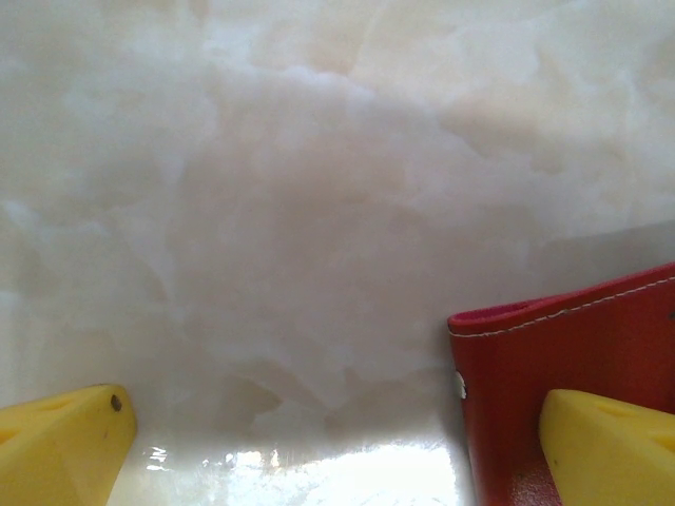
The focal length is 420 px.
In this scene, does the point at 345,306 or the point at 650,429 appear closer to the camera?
the point at 650,429

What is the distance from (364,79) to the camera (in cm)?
9.5

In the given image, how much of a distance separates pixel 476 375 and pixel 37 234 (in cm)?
10.1

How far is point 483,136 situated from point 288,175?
0.048 m

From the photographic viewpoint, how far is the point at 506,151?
0.334 feet

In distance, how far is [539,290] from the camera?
0.347 feet

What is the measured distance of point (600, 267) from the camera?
10.8 cm

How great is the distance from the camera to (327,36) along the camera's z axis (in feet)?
0.306

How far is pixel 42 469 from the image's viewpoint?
0.068 meters

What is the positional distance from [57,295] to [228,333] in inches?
1.48

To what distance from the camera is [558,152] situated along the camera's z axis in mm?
104

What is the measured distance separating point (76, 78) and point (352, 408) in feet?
0.316

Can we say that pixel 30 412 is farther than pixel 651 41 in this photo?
No

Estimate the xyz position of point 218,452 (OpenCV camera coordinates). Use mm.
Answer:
(-26, 46, 97)

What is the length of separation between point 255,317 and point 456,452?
62mm

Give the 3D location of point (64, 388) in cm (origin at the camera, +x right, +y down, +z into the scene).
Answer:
(-5.9, 2.9, 9.1)

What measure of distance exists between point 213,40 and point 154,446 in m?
0.092

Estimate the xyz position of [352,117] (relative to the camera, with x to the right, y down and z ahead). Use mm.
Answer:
(5, -32, 96)

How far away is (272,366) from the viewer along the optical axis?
9.7 cm

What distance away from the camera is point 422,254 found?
10.1cm
